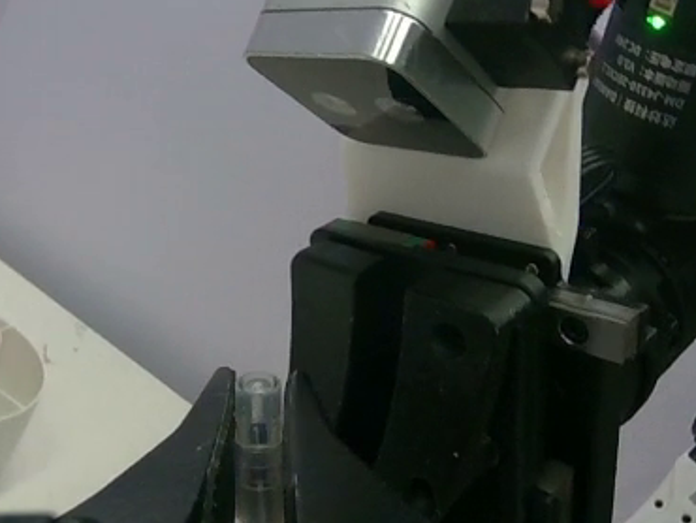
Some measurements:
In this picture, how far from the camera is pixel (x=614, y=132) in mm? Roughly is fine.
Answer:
195
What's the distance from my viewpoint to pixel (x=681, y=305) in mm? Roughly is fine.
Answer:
206
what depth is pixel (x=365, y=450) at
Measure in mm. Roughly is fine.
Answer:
166
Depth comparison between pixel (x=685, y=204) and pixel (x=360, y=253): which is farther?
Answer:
pixel (x=685, y=204)
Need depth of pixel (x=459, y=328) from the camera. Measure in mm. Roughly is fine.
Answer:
137
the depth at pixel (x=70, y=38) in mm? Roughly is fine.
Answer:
826
